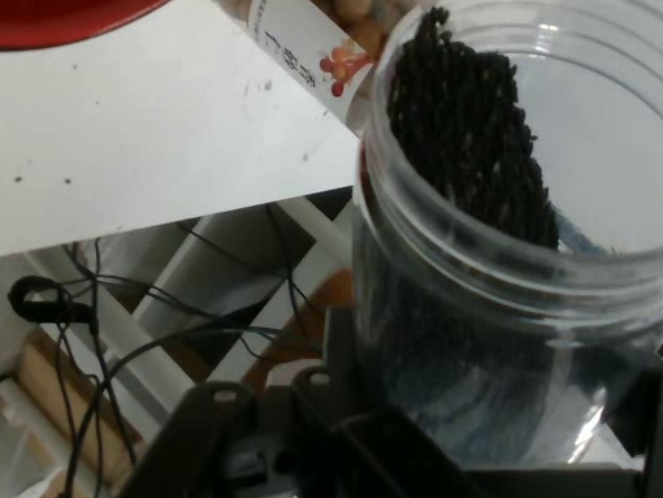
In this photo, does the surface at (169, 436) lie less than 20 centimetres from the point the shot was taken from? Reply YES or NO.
YES.
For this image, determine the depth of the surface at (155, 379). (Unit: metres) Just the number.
0.841
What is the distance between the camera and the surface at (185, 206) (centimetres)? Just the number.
49.1
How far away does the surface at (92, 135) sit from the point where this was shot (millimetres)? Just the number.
366
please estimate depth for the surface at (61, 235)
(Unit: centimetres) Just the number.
40.9
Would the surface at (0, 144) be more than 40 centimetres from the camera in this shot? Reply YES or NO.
NO.
